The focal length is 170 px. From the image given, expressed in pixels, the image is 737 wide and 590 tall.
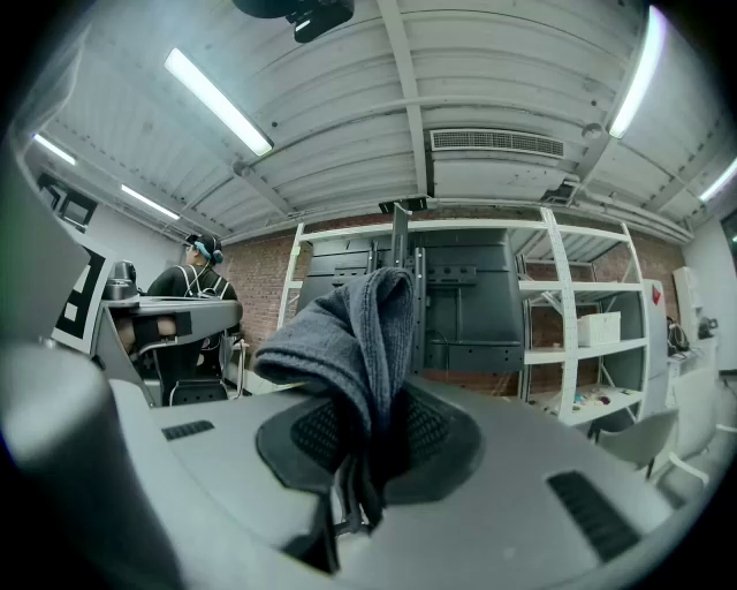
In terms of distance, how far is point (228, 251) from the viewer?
10.456 feet

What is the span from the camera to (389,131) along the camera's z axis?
1.335 metres

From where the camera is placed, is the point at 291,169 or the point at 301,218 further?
the point at 301,218

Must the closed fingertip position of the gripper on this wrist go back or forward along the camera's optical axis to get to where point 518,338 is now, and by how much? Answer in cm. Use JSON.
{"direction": "forward", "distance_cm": 48.2}

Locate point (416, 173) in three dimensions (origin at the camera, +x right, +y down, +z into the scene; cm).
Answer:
(46.4, -123.3, 161.1)

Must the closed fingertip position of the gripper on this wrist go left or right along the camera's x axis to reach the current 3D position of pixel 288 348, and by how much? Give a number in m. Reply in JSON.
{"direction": "left", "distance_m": 0.036}

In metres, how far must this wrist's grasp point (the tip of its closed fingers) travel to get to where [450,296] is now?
0.728

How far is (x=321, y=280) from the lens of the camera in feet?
3.349

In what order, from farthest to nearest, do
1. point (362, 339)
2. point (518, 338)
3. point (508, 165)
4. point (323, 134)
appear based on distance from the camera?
point (323, 134) > point (508, 165) > point (518, 338) > point (362, 339)

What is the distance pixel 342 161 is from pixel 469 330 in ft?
6.917

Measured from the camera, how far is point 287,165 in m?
1.782

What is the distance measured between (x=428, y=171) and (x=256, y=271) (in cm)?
289.3

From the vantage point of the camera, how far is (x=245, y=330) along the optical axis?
7.713 ft

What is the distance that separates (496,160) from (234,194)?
3.530 meters

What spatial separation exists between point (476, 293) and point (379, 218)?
5.581ft

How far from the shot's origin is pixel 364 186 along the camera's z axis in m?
2.079

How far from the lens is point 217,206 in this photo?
2468mm

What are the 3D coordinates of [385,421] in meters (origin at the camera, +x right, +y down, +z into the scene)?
(0.007, 0.069, 0.079)

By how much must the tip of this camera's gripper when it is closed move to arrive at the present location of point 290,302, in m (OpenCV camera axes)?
(-0.658, 0.044, 1.245)

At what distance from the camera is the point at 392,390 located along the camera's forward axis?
0.265 ft

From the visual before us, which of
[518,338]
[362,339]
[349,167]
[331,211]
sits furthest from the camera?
[331,211]

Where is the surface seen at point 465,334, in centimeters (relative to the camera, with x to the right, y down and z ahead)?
(39.2, 18.5, 67.1)

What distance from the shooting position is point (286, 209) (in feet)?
8.267

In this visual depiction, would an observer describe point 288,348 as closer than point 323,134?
Yes

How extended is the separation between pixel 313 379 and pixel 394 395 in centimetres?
4.1

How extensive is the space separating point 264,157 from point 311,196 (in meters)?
0.856

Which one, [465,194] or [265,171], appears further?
[265,171]
